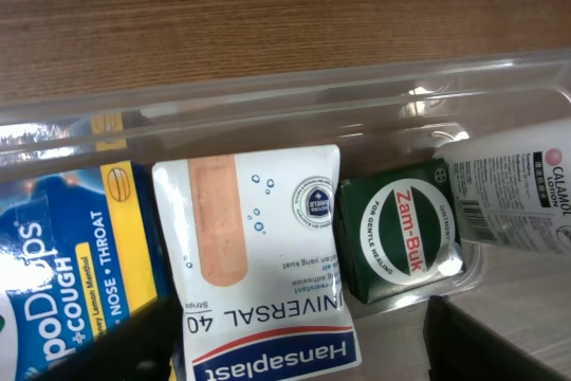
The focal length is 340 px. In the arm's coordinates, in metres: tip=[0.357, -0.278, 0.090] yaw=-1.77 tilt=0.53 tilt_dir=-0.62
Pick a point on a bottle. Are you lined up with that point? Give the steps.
Bottle: at (546, 178)
Spot straight below the gripper: (270, 270)
Gap right in the picture ≈ 0.105 m
Gap up in the picture ≈ 0.041 m
Picture right, in the arm's axes = (cos(yaw), sin(yaw)) = (cos(-1.77), sin(-1.77)) = (-0.198, -0.980)
Picture up, in the arm's axes = (-sin(yaw), cos(yaw)) = (0.980, -0.198)
Move = gap right × picture right + gap up × picture up = 0.105 × (-0.198, -0.980) + 0.041 × (0.980, -0.198) = (0.019, -0.111) m
New position = tip + move = (0.357, -0.278) + (0.019, -0.111) = (0.376, -0.389) m
Length of the move = √(0.019² + (-0.111)²) = 0.113 m
Lined up (within 0.02 m)? 0.113 ≥ 0.02, so no
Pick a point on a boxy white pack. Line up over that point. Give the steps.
Boxy white pack: at (244, 202)
Spot straight below the gripper: (270, 270)
Gap right in the picture ≈ -0.011 m
Gap up in the picture ≈ 0.029 m
Picture right, in the arm's axes = (cos(yaw), sin(yaw)) = (cos(-1.77), sin(-1.77)) = (-0.198, -0.980)
Picture up, in the arm's axes = (-sin(yaw), cos(yaw)) = (0.980, -0.198)
Move = gap right × picture right + gap up × picture up = -0.011 × (-0.198, -0.980) + 0.029 × (0.980, -0.198) = (0.031, 0.005) m
New position = tip + move = (0.357, -0.278) + (0.031, 0.005) = (0.388, -0.273) m
Length of the move = √(0.031² + 0.005²) = 0.031 m
Lined up before the move (within 0.02 m)? 0.031 ≥ 0.02, so no
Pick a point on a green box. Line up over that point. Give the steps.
Green box: at (394, 227)
Spot straight below the gripper: (270, 270)
Gap right in the picture ≈ 0.066 m
Gap up in the picture ≈ 0.017 m
Picture right, in the arm's axes = (cos(yaw), sin(yaw)) = (cos(-1.77), sin(-1.77)) = (-0.198, -0.980)
Picture up, in the arm's axes = (-sin(yaw), cos(yaw)) = (0.980, -0.198)
Move = gap right × picture right + gap up × picture up = 0.066 × (-0.198, -0.980) + 0.017 × (0.980, -0.198) = (0.004, -0.068) m
New position = tip + move = (0.357, -0.278) + (0.004, -0.068) = (0.361, -0.346) m
Length of the move = √(0.004² + (-0.068)²) = 0.068 m
Lined up before the move (within 0.02 m)? 0.068 ≥ 0.02, so no
